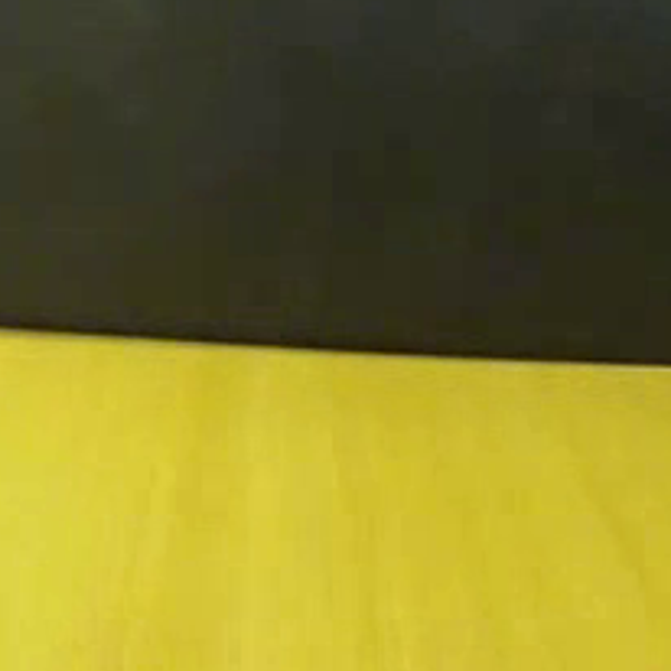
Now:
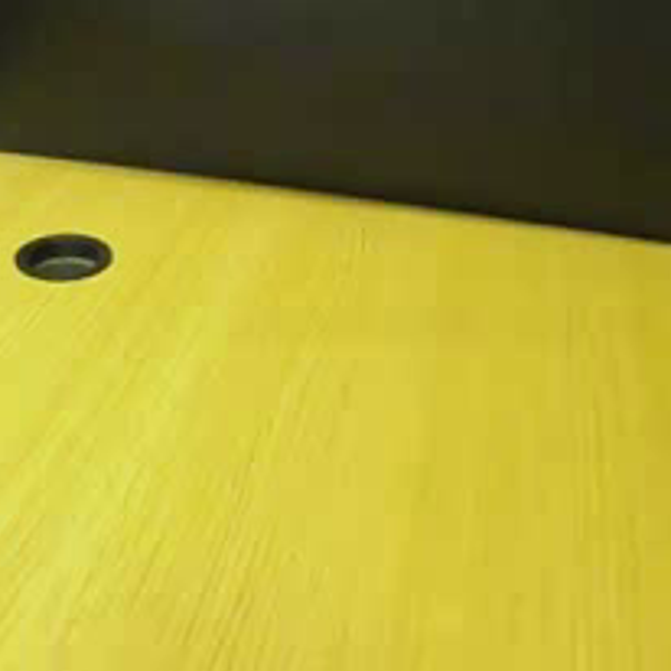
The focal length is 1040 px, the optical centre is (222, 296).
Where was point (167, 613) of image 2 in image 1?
out of view
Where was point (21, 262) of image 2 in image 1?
out of view
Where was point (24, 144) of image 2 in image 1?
out of view
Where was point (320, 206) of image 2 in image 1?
out of view
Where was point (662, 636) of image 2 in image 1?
out of view
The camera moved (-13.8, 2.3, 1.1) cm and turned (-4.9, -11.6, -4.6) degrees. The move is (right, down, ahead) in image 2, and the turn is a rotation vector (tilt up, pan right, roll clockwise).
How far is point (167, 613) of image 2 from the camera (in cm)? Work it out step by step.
Same point in image 1: out of view, so can't triangulate
Depth ≈ 35.6 cm
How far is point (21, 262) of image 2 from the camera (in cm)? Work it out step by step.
Same point in image 1: out of view, so can't triangulate
Depth ≈ 57.7 cm
